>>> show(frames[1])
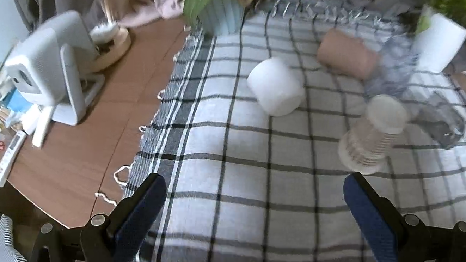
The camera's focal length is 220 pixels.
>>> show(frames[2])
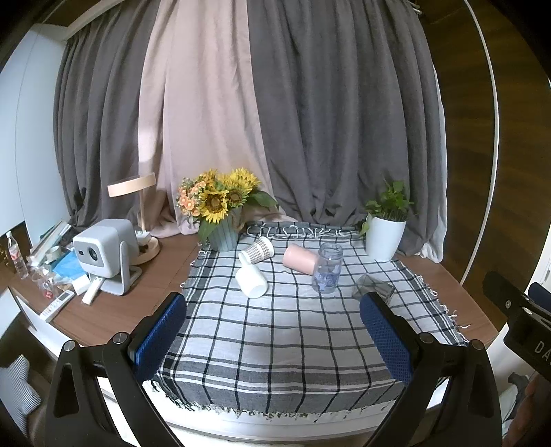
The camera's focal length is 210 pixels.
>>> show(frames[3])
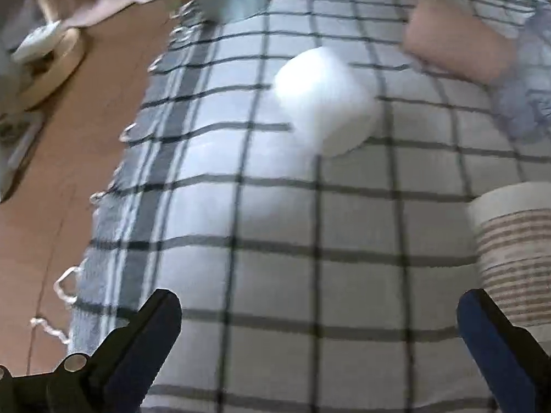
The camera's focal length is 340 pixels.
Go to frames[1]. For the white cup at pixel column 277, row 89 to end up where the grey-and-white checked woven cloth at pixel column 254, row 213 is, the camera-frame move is 32 millimetres left, 147 millimetres down and 57 millimetres back.
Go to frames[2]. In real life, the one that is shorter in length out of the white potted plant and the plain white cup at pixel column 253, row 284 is the plain white cup.
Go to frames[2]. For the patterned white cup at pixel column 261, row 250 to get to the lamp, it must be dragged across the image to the left.
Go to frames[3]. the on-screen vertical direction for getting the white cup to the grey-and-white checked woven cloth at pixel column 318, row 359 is down
